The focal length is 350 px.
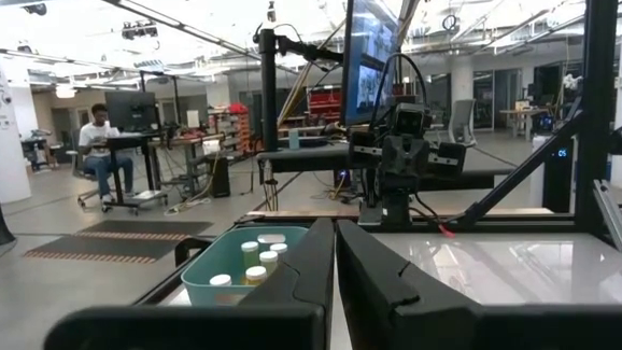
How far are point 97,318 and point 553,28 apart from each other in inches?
182.61

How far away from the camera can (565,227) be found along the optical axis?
1.779 feet

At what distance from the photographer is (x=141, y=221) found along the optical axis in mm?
3015

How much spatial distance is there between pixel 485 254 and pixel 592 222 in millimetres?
188

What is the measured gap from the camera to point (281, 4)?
3816mm

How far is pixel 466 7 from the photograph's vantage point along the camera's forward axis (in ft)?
12.098

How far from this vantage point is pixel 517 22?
12.167ft

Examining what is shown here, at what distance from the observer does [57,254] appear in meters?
2.527

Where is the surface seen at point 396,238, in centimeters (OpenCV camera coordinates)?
(13.6, 10.1, 55.9)

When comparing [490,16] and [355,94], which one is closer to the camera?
[355,94]

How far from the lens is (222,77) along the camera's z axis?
437.6 centimetres

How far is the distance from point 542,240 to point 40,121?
18.287ft

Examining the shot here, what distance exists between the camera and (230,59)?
14.095ft

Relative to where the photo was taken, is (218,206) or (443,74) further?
(443,74)

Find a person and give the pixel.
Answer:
(97, 147)

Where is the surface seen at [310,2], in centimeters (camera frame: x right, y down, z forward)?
(-0.7, -188.5, 378.9)

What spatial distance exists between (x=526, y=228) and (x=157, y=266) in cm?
222.0

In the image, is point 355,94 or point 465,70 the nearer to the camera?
point 355,94
